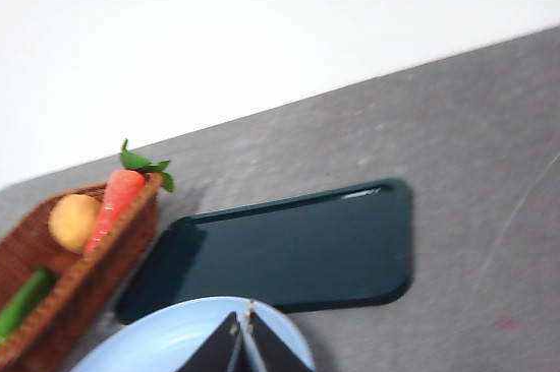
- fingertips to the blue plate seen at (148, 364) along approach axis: 19.2 cm
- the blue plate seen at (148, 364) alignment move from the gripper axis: 7.4 cm to the left / 15.1 cm down
